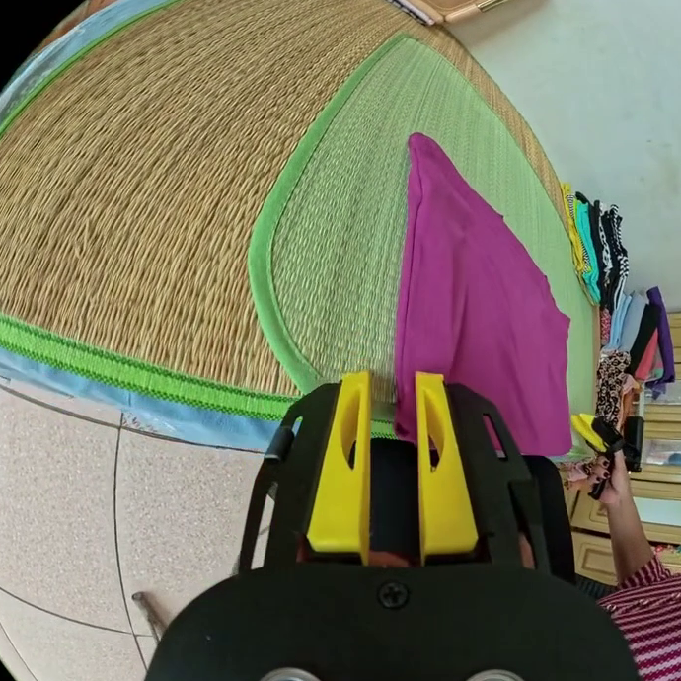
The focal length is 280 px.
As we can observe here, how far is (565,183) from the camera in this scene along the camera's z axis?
99.5 cm

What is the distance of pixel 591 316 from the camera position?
112.0cm

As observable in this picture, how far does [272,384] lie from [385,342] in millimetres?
128

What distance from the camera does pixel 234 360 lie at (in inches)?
8.26

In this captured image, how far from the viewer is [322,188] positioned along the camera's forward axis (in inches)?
11.03

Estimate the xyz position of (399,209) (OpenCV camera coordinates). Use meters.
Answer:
(0.070, -0.173, 0.342)

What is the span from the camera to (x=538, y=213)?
711mm

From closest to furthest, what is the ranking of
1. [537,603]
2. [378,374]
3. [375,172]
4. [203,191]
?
[537,603] → [203,191] → [378,374] → [375,172]

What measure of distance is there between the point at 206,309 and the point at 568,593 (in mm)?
245

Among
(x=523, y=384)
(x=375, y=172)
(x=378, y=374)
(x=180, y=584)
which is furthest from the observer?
(x=180, y=584)

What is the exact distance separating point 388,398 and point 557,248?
993 millimetres

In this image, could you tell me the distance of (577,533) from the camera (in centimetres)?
128.6

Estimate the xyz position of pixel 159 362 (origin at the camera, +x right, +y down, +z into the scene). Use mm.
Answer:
(-131, 11, 179)

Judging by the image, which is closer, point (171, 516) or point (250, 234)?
point (250, 234)

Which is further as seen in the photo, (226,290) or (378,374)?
(378,374)

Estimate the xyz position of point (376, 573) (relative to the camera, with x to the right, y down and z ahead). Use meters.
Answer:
(0.005, 0.048, 0.044)

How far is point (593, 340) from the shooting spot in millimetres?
1106

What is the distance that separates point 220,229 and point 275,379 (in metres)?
0.134

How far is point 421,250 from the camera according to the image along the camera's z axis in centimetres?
32.3

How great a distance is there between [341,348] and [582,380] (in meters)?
1.173

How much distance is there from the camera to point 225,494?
82.9 cm

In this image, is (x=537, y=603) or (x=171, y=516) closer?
(x=537, y=603)

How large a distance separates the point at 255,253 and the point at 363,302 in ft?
0.384
